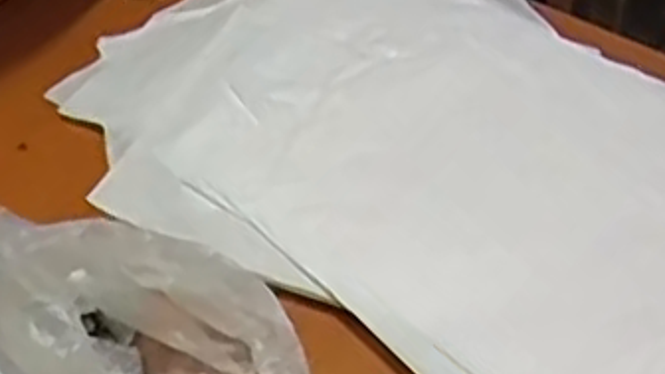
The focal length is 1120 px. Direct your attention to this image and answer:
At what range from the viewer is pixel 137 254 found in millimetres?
636

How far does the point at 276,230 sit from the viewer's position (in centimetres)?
72.1

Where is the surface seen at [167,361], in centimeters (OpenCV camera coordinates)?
(-9.5, 10.1, 66.6)

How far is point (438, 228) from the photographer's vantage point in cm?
70.7

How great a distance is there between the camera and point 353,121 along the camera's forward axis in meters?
0.782

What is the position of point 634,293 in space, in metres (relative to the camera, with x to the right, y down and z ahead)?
(0.184, 0.066, 0.671)

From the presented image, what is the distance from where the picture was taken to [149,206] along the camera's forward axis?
73.2 centimetres

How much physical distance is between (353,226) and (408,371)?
108mm

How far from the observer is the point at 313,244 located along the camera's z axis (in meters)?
0.709

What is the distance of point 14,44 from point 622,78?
0.468 metres

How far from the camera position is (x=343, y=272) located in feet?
2.282

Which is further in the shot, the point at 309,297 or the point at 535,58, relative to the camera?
the point at 535,58

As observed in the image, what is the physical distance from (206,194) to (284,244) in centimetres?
6.5

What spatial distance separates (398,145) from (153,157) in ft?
0.531

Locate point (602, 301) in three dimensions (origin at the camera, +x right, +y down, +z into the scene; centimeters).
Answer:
(16.4, 7.0, 66.8)

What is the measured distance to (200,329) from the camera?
2.151ft

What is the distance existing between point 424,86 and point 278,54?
0.373 ft

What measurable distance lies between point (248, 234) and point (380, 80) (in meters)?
0.165

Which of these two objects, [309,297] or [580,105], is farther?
[580,105]

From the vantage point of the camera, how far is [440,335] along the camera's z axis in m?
0.660
